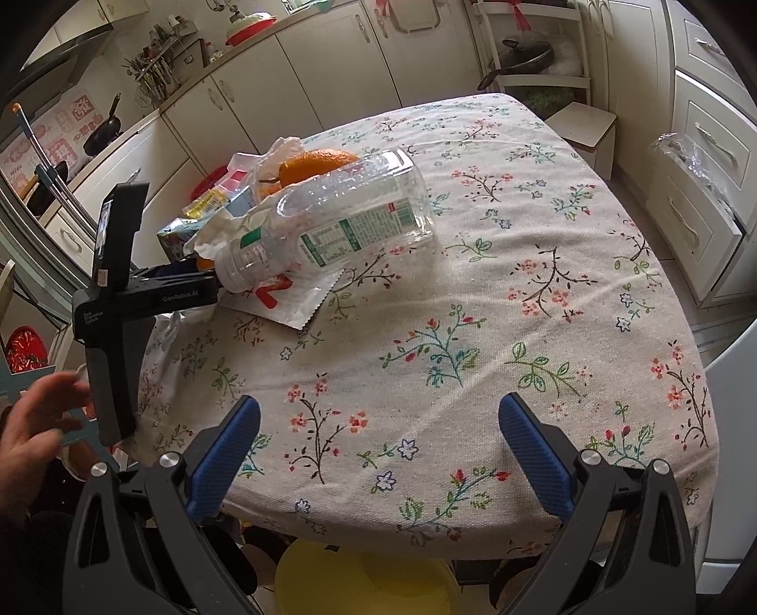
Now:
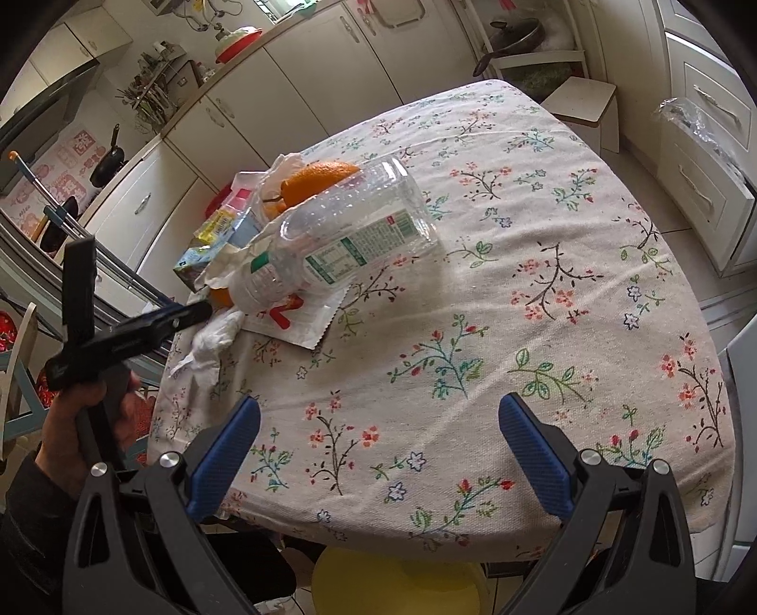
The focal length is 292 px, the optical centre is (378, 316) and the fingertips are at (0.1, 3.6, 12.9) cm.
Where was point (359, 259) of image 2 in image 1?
[354, 244]
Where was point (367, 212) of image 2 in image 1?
[369, 197]
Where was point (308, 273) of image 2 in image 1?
[301, 253]
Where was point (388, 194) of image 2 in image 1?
[393, 181]
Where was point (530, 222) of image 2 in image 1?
[529, 226]
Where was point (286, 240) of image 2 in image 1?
[282, 216]
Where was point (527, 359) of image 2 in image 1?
[524, 352]
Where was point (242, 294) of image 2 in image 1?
[228, 270]
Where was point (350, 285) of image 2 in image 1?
[343, 270]
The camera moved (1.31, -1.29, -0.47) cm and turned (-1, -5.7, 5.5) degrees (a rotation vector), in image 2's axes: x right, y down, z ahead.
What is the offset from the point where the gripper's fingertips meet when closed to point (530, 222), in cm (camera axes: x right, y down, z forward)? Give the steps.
In image 1: (529, 226)
Lens distortion: significant, but it mostly cancels in the depth
With the camera's turn undone = (529, 226) rotated by (1, 5.7, -5.5) degrees = (559, 199)
Parallax in x = 559 − 530 = 29 px
Pixels from centre = 559 − 378 = 181 px
Depth = (focal length × move right − pixels from centre × move ahead) / parallax = (292 × 1.31 − 181 × (-0.47)) / 29 = (382.52 − (-85.07)) / 29 = 467.59 / 29 = 16.1 cm
Right of the camera ≈ 9.7 cm
Down from the camera ≈ -6.1 cm
Offset = (right, down, depth) − fingertips = (9.7, -6.1, 16.1) − (0.1, 3.6, 12.9) = (9.6, -9.7, 3.2) cm
Between the fingers? no
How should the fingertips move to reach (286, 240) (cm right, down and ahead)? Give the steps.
In image 1: (282, 216)
Lens distortion: too large to triangulate
Depth ≈ 18.3 cm
Right of the camera ≈ -6.2 cm
Down from the camera ≈ -5.1 cm
Offset = (right, down, depth) − fingertips = (-6.2, -5.1, 18.3) − (0.1, 3.6, 12.9) = (-6.3, -8.7, 5.4) cm
Between the fingers? no
